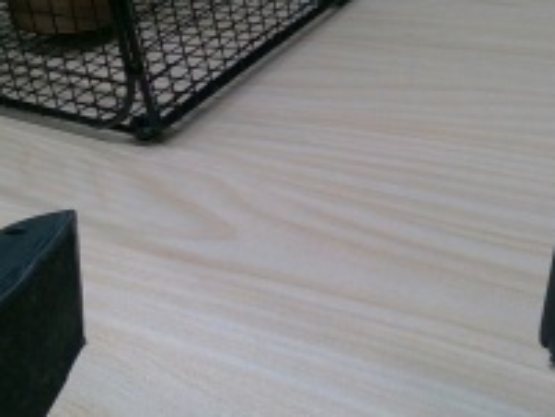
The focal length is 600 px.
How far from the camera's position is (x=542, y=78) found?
0.281 meters

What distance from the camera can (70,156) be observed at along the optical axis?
264 mm

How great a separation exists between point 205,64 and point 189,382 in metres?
0.206

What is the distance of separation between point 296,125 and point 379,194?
0.063 m

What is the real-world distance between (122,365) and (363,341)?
67 millimetres

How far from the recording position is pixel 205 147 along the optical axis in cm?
25.8

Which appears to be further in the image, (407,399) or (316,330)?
(316,330)

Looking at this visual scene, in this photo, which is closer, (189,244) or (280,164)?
(189,244)

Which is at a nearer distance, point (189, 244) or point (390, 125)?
point (189, 244)

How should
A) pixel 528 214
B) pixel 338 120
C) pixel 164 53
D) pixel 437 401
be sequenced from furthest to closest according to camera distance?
pixel 164 53 > pixel 338 120 > pixel 528 214 > pixel 437 401

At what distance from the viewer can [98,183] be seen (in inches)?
9.56

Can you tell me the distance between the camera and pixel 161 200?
0.756ft

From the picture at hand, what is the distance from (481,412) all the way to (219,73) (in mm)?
222

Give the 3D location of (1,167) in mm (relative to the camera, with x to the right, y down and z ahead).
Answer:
(-123, -18, 261)

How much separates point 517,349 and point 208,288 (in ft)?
0.297

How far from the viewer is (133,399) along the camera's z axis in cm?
15.9

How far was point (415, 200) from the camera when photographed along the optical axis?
216 mm

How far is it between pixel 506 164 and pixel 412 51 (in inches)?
4.45

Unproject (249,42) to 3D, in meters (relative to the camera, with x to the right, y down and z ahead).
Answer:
(-0.016, -0.093, 0.335)

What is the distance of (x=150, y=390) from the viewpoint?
6.31 inches

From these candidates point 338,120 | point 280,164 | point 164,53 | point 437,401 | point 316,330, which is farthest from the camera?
point 164,53

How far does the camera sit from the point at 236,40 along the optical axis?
1.125ft

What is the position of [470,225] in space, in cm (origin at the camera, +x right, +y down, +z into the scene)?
(6.4, 0.5, 20.2)
